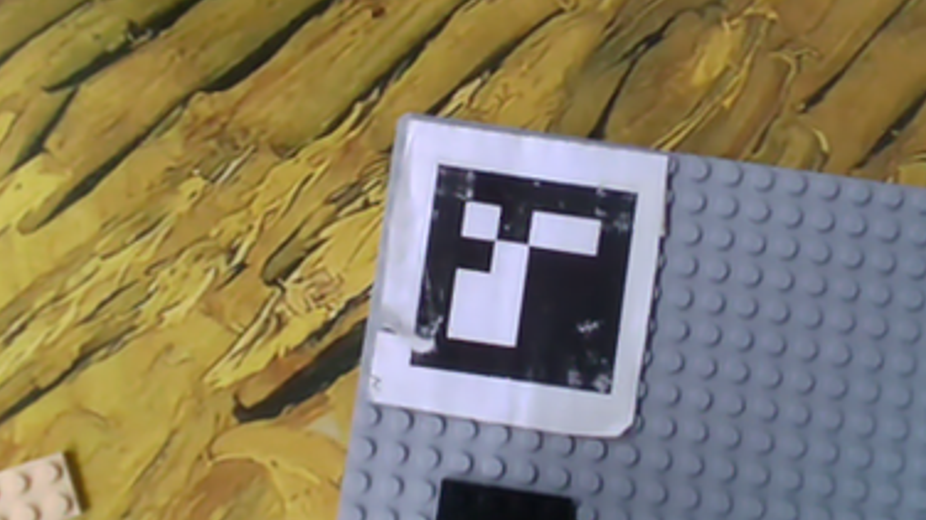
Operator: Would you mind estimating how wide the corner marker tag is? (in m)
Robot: 0.066
